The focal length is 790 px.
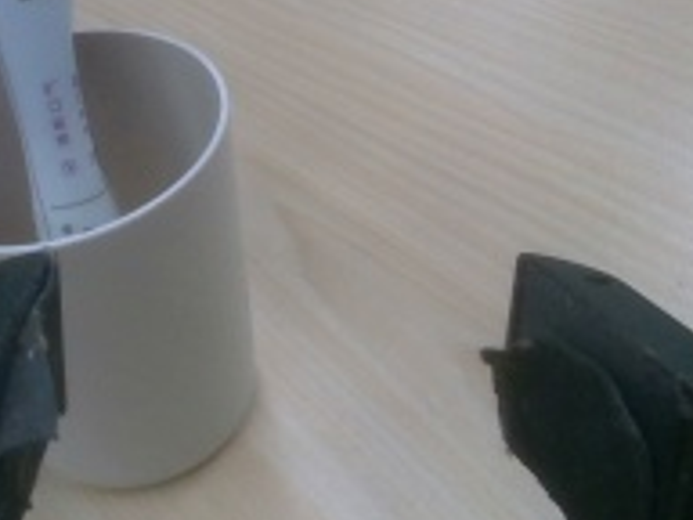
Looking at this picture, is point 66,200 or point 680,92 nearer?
point 66,200

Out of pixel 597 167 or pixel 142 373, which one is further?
pixel 597 167

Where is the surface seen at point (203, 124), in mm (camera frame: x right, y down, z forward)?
(-34, -33, 186)

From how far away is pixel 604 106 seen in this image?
0.320 metres

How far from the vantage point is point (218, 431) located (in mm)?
207

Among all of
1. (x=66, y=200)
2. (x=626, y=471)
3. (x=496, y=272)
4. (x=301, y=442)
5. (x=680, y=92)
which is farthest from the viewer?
(x=680, y=92)

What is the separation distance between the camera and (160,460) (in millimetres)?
197

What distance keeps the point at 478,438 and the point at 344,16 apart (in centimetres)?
22.7

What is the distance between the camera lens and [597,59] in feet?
1.120

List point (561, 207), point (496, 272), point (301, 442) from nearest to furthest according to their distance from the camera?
point (301, 442), point (496, 272), point (561, 207)

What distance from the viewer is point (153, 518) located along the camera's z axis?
20.0 centimetres

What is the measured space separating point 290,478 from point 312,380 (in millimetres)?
32

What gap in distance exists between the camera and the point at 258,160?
30.1 cm

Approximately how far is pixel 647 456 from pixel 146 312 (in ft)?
0.343

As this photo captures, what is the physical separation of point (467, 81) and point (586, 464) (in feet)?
0.869

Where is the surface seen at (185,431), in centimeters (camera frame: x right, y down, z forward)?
(-4.1, 4.3, 19.5)

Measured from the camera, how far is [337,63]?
345 millimetres

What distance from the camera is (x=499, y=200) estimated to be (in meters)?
0.283

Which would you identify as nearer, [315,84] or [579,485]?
[579,485]

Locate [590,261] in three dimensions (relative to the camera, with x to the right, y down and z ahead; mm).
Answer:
(75, 0, 263)

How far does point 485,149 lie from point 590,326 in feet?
0.727

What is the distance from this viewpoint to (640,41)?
0.350 meters

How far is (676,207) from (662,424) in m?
0.221
